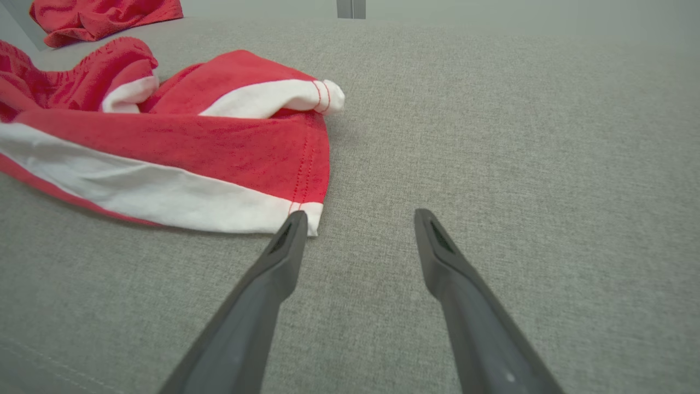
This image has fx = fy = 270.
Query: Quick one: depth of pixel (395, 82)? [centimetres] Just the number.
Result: 23.2
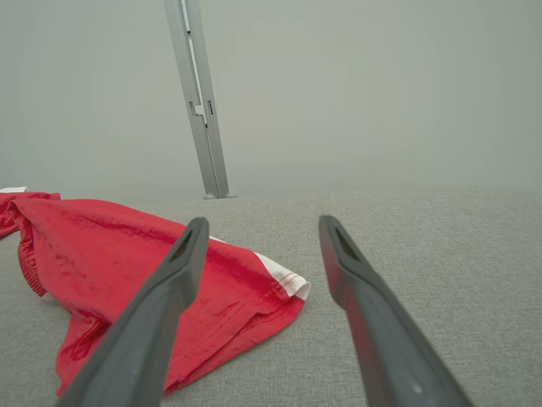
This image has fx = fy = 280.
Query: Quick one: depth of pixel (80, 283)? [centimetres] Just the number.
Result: 24.5
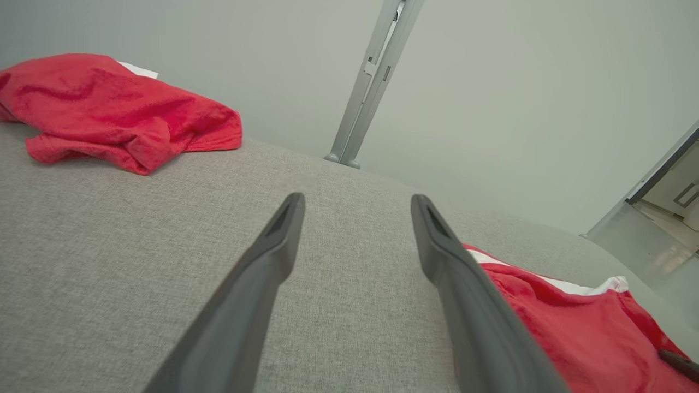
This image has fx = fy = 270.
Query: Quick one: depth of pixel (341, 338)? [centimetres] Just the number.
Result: 18.8
